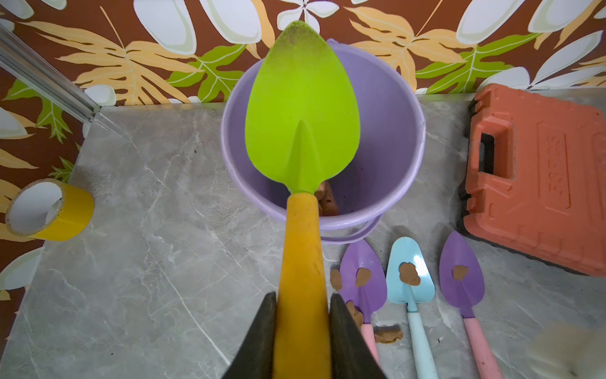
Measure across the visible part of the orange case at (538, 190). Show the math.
Actual size ≈ 26.3 cm
Edges: (532, 256), (548, 97)
Apparent size = √((548 - 532)² + (256 - 97)²) = 160 px
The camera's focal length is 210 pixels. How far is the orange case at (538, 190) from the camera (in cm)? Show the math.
Distance from the camera = focal length · actual size / apparent size = 210 · 26.3 / 160 = 34.5 cm
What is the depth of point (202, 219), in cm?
36.9
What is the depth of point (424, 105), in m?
0.440
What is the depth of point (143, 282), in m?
0.337
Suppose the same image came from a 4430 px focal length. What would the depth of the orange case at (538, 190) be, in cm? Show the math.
Distance from the camera = focal length · actual size / apparent size = 4430 · 26.3 / 160 = 728.2 cm
